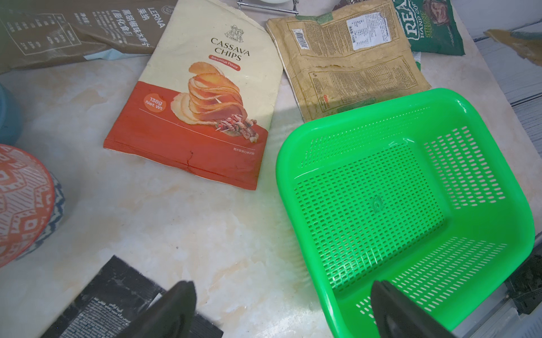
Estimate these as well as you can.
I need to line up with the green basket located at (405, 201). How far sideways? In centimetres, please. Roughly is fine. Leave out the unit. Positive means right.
+23
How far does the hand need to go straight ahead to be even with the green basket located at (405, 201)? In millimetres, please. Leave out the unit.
228
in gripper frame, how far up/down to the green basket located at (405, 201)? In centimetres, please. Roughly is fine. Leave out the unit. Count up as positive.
-10
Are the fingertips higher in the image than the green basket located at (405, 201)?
no
